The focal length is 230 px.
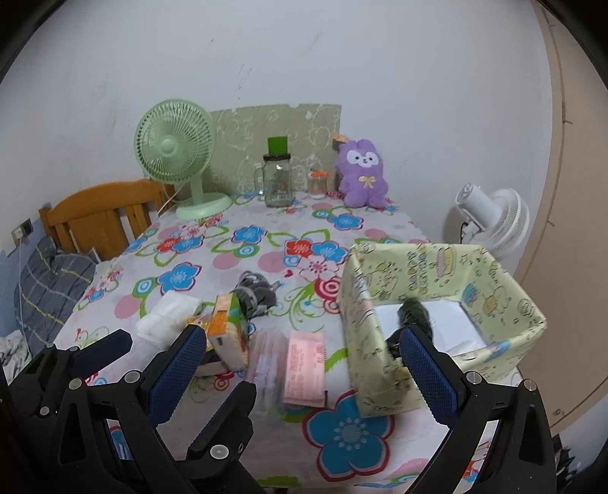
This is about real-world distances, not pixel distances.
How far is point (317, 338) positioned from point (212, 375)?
5.03 inches

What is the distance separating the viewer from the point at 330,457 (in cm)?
15.0

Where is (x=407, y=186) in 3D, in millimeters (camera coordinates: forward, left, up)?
(723, -363, 257)

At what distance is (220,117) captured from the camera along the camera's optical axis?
594mm

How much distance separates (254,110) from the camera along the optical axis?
23.18 inches

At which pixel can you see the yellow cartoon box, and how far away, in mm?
(436, 266), 259 mm

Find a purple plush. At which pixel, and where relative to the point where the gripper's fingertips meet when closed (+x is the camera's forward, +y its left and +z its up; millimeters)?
[362,173], offset (454, -161, 270)

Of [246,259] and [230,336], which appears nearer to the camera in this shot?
[230,336]

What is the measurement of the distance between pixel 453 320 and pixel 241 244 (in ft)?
1.294

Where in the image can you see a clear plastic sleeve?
(268, 360)

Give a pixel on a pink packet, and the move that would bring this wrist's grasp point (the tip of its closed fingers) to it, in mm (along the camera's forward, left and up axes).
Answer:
[306, 366], offset (95, -3, -73)

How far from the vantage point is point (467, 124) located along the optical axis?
57.3 cm

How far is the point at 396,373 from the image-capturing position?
0.123m

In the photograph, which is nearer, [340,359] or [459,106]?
[340,359]

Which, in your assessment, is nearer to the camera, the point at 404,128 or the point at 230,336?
the point at 230,336

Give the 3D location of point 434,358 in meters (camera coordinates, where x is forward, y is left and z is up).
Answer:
(0.078, -0.054, -0.040)

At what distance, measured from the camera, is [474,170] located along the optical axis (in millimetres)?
668

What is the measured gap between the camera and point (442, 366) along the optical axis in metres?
0.072

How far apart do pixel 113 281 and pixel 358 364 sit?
0.463m

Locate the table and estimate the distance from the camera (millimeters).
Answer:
(265, 448), 158 millimeters

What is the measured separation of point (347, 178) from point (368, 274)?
1.366 feet

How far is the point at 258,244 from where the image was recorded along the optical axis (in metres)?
0.452
